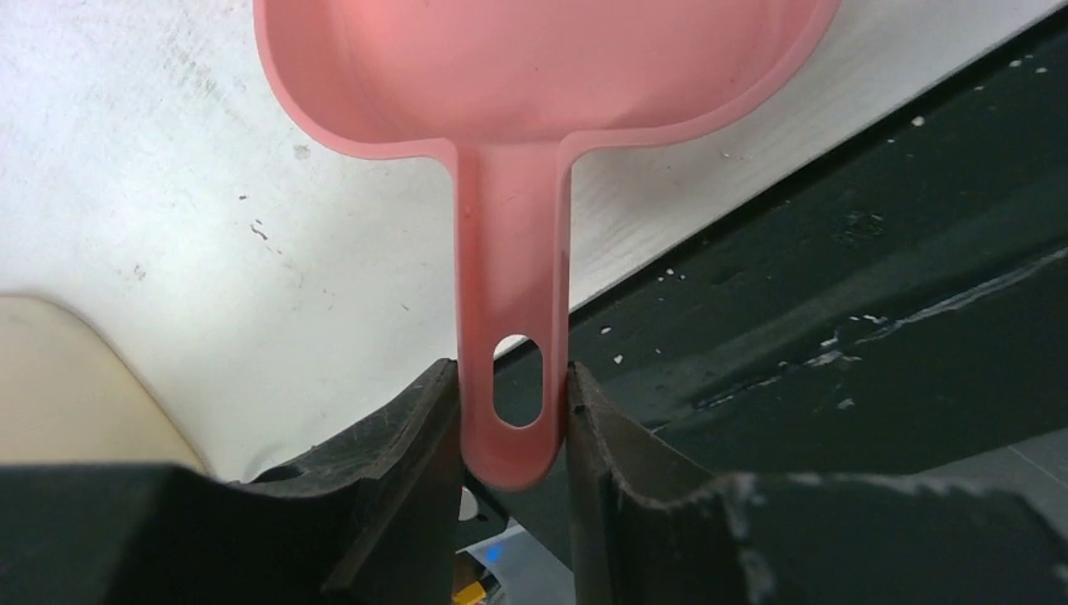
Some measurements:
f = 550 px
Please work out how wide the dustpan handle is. 0.025 m
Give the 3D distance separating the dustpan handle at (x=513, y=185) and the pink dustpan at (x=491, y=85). 0.043 m
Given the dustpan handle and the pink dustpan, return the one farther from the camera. the pink dustpan
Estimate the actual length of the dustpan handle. 0.080 m
